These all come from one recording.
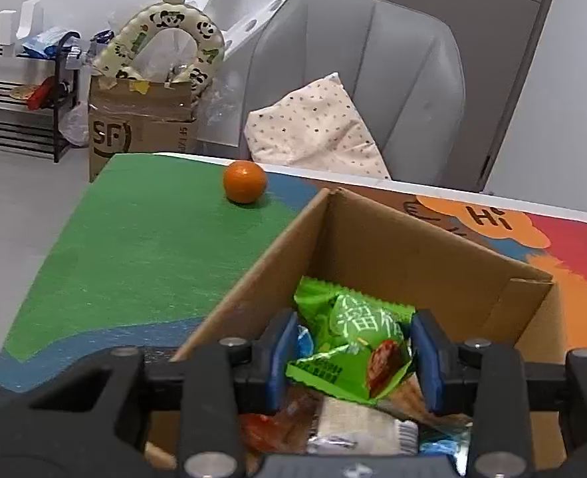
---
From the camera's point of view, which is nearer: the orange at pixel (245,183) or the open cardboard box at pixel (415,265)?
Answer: the open cardboard box
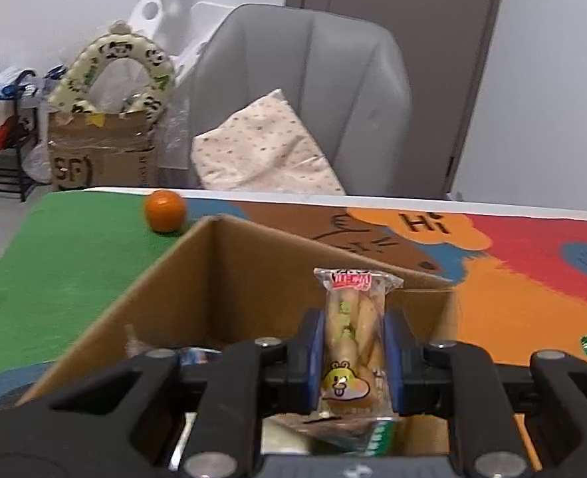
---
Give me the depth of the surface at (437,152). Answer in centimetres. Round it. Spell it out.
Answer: two hundred thirteen centimetres
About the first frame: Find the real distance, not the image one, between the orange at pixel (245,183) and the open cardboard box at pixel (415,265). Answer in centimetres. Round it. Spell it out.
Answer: twenty-one centimetres
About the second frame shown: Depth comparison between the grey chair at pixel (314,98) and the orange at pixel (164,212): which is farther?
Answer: the grey chair
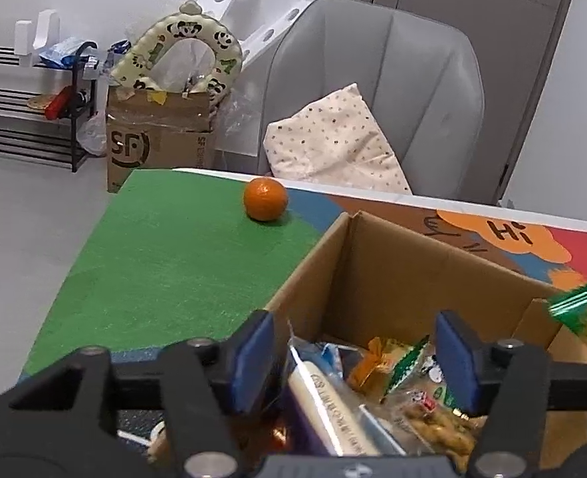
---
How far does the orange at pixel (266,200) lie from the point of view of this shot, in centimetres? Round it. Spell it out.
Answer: forty-six centimetres
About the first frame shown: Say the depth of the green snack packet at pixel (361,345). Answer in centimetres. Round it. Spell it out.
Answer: fourteen centimetres
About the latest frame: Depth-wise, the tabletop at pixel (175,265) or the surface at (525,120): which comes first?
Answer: the tabletop at pixel (175,265)
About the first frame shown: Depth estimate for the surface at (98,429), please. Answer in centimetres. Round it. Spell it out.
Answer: seven centimetres
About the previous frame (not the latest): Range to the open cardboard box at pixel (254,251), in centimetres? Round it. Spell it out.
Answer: thirty centimetres
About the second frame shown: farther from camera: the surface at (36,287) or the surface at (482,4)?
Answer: the surface at (482,4)
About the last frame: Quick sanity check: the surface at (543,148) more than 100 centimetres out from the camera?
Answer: yep
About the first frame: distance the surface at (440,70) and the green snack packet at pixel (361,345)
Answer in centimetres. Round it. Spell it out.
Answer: ninety-seven centimetres
